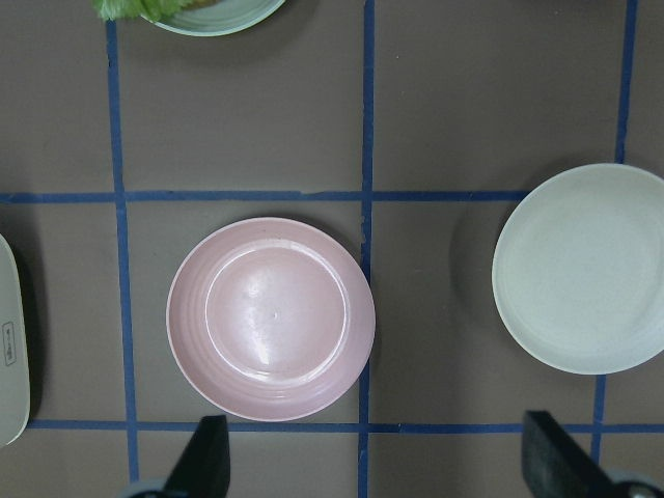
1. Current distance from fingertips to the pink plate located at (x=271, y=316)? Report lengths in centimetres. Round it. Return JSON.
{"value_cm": 34}
